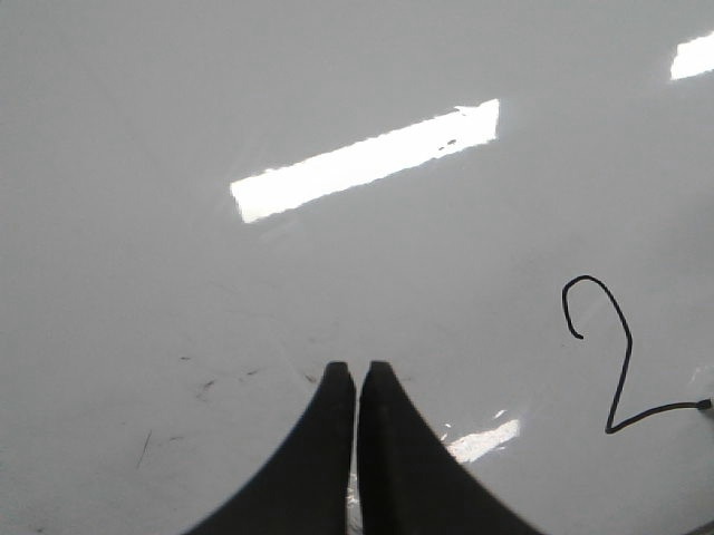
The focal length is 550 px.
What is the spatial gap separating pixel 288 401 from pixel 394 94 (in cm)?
20.2

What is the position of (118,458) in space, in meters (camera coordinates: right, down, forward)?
(-0.112, 0.101, 0.262)

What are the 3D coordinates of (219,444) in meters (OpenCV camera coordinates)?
(-0.067, 0.097, 0.269)

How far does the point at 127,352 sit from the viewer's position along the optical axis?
279mm

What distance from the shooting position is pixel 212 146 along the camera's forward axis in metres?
0.327

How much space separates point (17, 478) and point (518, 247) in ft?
0.925

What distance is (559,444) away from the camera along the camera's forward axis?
0.291 m

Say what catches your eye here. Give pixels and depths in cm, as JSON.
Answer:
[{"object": "digit", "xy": [626, 357], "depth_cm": 31.3}]

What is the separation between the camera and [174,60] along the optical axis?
34.5 centimetres

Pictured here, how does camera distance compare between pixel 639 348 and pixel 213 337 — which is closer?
pixel 213 337

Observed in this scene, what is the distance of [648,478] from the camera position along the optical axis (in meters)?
0.291

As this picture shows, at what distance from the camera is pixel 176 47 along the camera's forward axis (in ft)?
1.144

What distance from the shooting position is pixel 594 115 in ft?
1.209

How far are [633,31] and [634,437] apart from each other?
0.281 meters

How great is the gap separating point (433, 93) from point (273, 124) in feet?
0.349

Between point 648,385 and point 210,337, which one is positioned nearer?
point 210,337

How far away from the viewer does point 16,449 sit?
25.7 centimetres

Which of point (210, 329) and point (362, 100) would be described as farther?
point (362, 100)
